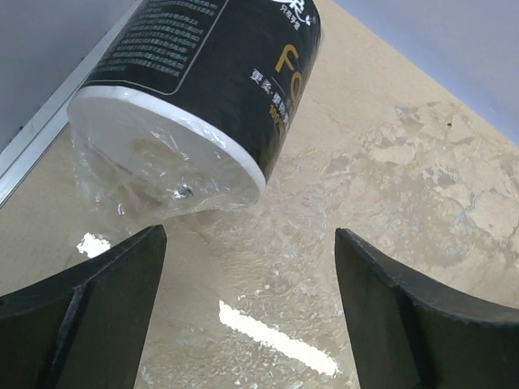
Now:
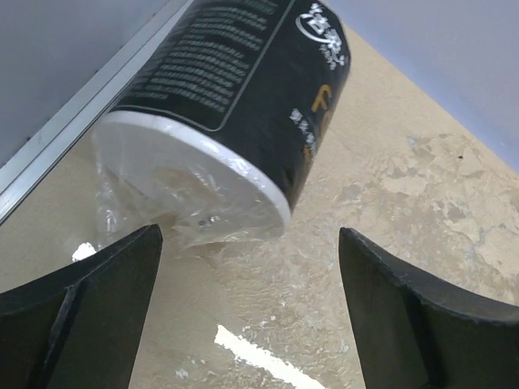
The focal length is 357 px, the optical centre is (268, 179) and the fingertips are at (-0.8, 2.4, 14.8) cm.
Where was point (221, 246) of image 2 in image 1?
[210, 219]
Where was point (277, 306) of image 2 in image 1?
[271, 275]
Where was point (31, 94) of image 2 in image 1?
[19, 84]
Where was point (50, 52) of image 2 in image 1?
[34, 41]
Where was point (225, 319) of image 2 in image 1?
[220, 289]
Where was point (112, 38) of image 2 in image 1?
[96, 25]
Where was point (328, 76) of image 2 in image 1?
[293, 36]
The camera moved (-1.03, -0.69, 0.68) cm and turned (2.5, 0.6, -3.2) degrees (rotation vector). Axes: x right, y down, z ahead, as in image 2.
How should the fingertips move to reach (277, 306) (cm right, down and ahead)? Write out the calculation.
Match in image 1: (271, 275)
Lens distortion: small
Corrected for the turn = (271, 275) rotated by (-2.5, -0.6, 3.2) degrees = (261, 292)
Shift in x = 261 − 277 = -16 px
Pixels from centre = 261 − 268 = -7 px
Depth = (focal length × move right − pixels from centre × move ahead) ÷ shift = (357 × (-1.03) − (-7) × 0.68) ÷ (-16) = (-367.71 − (-4.76)) ÷ (-16) = -362.95 ÷ (-16) = 22.7 cm
Right of the camera = (x − centre x) × depth ÷ focal length = (277 − 268) × 22.7 ÷ 357 = 0.6 cm
Down from the camera = (y − centre y) × depth ÷ focal length = (306 − 179) × 22.7 ÷ 357 = 8.1 cm
Offset = (right, down, depth) − fingertips = (0.6, 8.1, 22.7) − (-0.8, 2.4, 14.8) = (1.4, 5.7, 7.9) cm
Between the fingers? no
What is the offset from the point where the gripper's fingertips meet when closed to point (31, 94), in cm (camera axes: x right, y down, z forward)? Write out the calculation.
Match in image 1: (19, 84)
Lens distortion: small
Corrected for the turn = (19, 84) rotated by (-2.5, -0.6, 3.2) degrees = (22, 86)
Shift in x = 22 − 31 = -9 px, too small to triangulate
Depth ≈ 18.9 cm
Right of the camera ≈ -12.7 cm
Down from the camera ≈ -4.5 cm
Offset = (right, down, depth) − fingertips = (-12.7, -4.5, 18.9) − (-0.8, 2.4, 14.8) = (-11.9, -6.9, 4.1) cm
Between the fingers? no
